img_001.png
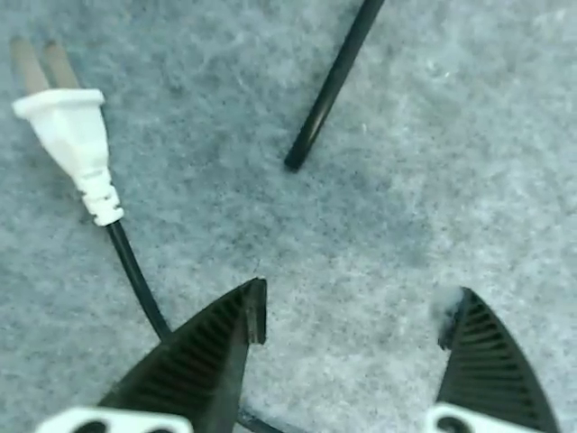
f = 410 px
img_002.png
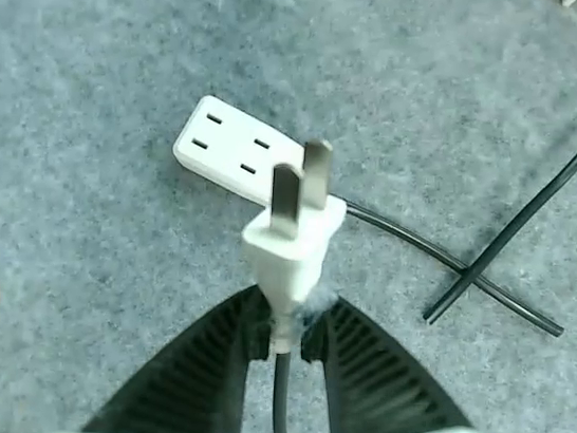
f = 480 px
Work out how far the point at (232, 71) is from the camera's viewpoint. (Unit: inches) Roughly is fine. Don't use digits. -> nine inches
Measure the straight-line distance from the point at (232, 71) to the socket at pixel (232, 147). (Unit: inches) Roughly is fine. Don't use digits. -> two inches
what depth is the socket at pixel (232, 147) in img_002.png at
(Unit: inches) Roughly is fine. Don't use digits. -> eight inches
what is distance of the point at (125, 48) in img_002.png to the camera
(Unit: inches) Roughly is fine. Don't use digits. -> eight inches
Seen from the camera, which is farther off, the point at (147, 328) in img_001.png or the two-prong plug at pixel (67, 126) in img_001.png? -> the point at (147, 328) in img_001.png
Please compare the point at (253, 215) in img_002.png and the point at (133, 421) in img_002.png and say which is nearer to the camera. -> the point at (133, 421) in img_002.png
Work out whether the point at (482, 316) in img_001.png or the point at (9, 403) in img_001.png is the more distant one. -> the point at (9, 403) in img_001.png
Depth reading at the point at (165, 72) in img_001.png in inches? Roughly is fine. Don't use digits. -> five inches
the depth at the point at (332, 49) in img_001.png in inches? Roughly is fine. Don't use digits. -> five inches
